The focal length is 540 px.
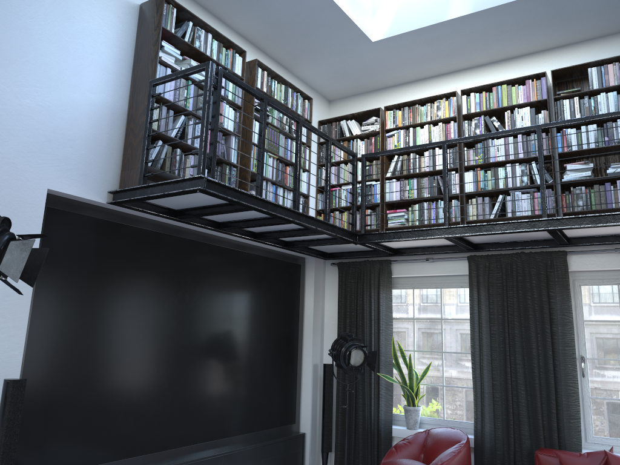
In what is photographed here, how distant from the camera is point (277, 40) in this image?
18.5 feet

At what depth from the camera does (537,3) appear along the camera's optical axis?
4885 millimetres

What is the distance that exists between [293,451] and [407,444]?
1.30m

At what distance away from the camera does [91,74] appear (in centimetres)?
398

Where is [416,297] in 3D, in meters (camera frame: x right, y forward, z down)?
(1.19, 6.01, 0.97)

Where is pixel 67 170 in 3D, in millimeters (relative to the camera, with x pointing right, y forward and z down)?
(-1688, 3735, -282)

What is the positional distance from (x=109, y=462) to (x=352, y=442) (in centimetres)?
274

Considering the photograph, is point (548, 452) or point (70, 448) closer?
point (70, 448)

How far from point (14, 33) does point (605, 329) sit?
5.38 meters

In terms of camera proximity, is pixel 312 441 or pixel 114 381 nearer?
pixel 114 381

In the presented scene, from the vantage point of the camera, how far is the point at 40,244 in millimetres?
3638

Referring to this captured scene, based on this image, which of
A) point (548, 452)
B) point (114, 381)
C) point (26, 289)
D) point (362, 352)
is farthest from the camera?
point (362, 352)

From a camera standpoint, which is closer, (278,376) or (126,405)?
(126,405)

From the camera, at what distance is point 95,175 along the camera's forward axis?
3924 mm

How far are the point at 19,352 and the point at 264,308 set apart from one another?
2675 mm

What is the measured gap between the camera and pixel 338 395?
602 cm

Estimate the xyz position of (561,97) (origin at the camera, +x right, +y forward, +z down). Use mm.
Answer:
(2441, 5206, -1104)

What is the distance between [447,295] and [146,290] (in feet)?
10.4

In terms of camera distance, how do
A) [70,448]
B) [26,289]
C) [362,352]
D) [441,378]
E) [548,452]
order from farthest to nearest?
1. [441,378]
2. [362,352]
3. [548,452]
4. [70,448]
5. [26,289]

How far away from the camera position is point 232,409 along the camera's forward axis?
5090 millimetres

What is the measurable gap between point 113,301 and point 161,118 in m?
1.43

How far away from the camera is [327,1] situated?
4.95m

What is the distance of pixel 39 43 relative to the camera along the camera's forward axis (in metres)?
3.65
